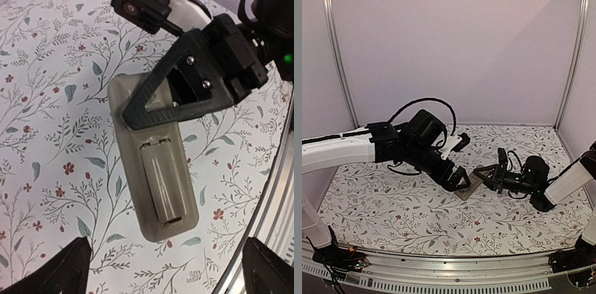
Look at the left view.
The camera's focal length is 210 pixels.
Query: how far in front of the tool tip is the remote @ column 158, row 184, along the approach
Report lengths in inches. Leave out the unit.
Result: 2.3
